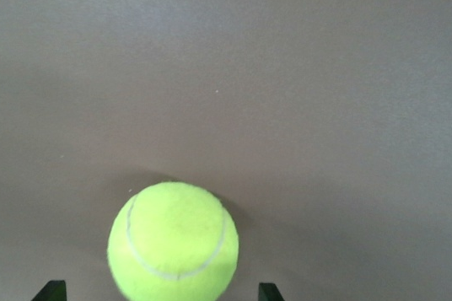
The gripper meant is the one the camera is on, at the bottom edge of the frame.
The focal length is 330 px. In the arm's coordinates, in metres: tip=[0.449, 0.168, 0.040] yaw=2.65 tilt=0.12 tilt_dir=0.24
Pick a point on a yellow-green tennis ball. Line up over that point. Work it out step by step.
Yellow-green tennis ball: at (174, 242)
Where the gripper would land: (165, 290)
Gap right in the image ≈ 0.006 m
Gap up in the image ≈ 0.029 m
Image right, in the arm's axes = (cos(yaw), sin(yaw)) = (cos(2.65), sin(2.65)) = (-0.882, 0.472)
Image up, in the arm's axes = (-sin(yaw), cos(yaw)) = (-0.472, -0.882)
Move = gap right × image right + gap up × image up = 0.006 × (-0.882, 0.472) + 0.029 × (-0.472, -0.882) = (-0.019, -0.023) m
New position = tip + move = (0.449, 0.168) + (-0.019, -0.023) = (0.430, 0.145) m
Distance to move = √((-0.019)² + (-0.023)²) = 0.030 m
Lined up before the move (within 0.02 m)? 0.030 ≥ 0.02, so no
